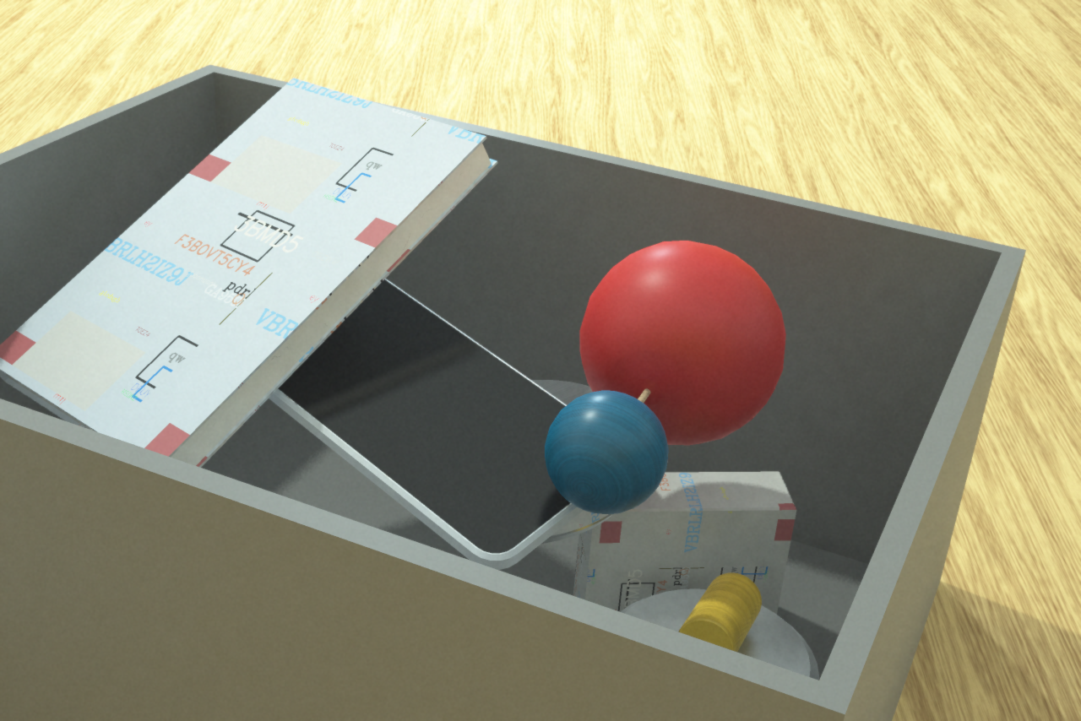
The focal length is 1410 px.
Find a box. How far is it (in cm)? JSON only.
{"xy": [690, 539], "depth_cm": 57.6}
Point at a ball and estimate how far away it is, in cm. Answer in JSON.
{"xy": [606, 452], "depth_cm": 46.6}
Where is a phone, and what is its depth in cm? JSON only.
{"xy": [435, 425], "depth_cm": 52.1}
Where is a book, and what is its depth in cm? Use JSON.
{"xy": [241, 270], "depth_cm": 55.1}
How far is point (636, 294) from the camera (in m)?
0.511
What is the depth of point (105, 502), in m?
0.412
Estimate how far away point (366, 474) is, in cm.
50.9
